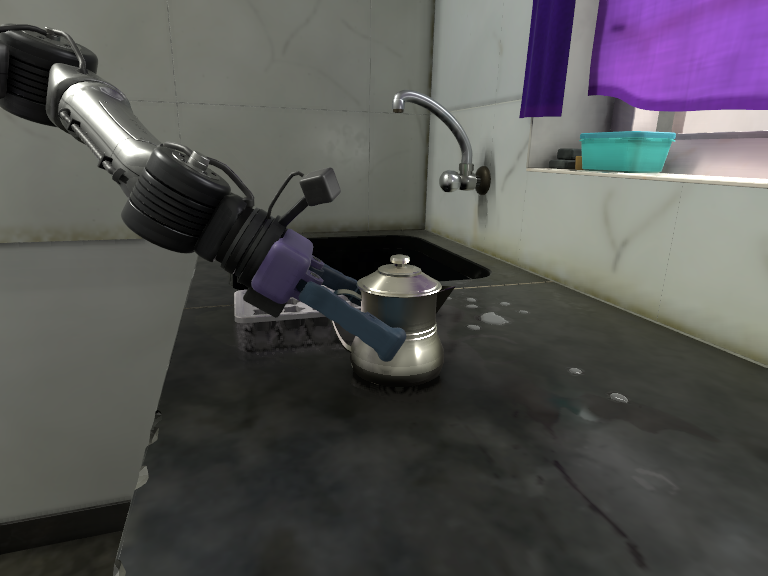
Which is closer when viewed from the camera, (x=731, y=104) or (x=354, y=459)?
(x=354, y=459)

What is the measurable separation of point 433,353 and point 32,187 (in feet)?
3.46

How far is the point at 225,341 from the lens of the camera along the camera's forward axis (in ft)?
1.75

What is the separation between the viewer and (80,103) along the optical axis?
470 mm

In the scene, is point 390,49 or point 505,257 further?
point 390,49

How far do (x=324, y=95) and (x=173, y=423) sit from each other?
989 millimetres

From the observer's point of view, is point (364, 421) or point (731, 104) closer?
point (364, 421)

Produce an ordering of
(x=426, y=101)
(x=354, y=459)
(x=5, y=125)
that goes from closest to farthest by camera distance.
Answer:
(x=354, y=459) → (x=426, y=101) → (x=5, y=125)

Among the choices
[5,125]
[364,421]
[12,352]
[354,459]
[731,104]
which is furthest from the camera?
[12,352]

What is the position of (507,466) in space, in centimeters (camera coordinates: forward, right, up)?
(32.9, 8.7, -12.5)

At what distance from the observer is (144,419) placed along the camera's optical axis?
4.118 ft

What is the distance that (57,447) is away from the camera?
1206mm

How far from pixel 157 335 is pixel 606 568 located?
1188 millimetres

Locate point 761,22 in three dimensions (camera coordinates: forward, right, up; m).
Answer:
(0.522, 0.421, 0.296)

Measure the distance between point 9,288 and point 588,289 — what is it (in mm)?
1231

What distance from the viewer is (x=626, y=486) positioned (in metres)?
0.31

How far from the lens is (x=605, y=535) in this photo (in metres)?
0.27

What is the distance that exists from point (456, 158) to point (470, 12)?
1.017 ft

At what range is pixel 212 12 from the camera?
1048 mm

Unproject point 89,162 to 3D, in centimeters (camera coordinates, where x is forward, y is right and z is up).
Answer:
(105.3, -66.2, 28.2)

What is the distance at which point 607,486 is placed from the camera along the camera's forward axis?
0.31 m

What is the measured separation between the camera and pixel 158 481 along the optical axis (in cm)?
30.7

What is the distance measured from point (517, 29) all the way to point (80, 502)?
1.55 meters
